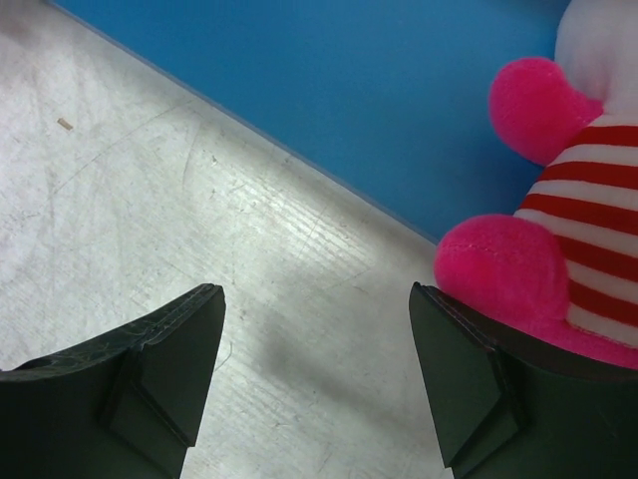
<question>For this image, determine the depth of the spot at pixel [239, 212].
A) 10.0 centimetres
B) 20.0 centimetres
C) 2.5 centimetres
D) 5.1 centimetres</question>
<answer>B)</answer>
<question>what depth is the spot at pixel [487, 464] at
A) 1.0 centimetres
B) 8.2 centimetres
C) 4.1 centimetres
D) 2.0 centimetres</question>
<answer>B)</answer>
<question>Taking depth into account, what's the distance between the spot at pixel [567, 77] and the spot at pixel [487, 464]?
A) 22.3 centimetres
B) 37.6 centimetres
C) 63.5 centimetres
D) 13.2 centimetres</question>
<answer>D)</answer>
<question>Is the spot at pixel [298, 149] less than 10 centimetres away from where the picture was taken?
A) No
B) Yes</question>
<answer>A)</answer>
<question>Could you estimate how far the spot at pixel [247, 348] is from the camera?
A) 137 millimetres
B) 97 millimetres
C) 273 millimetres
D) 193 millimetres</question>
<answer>D)</answer>
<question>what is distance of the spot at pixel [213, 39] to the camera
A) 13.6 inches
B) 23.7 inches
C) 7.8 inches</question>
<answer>C)</answer>
